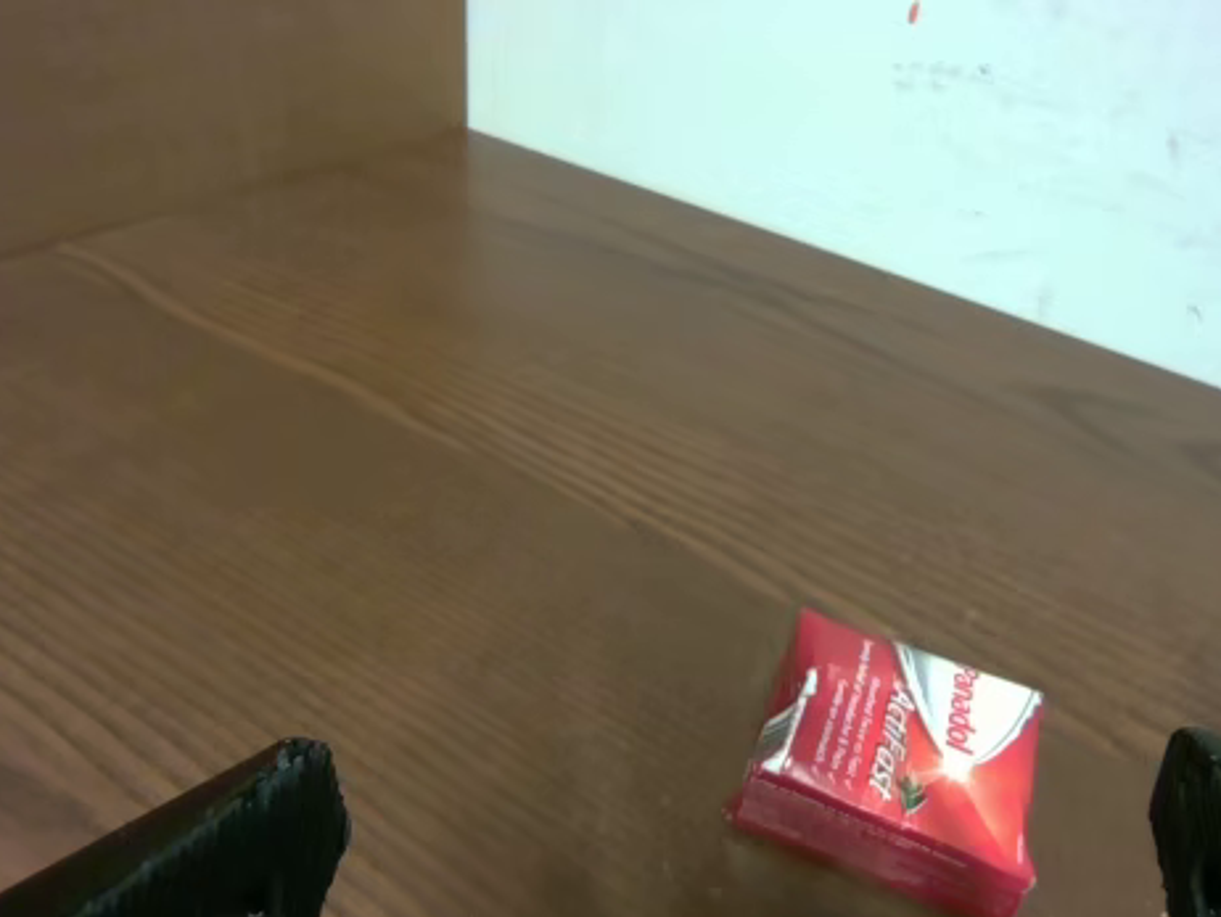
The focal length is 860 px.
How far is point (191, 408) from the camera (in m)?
0.380
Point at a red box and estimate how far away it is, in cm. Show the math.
Location: (889, 780)
Edge pixels: (768, 719), (1026, 813)
Size in the image = √((1026 − 768)² + (813 − 719)²) = 275 px
Physical size ≈ 7.9 cm
Depth = focal length × physical size ÷ size in the image = 860 × 7.9 ÷ 275 = 24.7 cm
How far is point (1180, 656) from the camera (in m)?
0.353
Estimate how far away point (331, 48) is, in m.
0.577
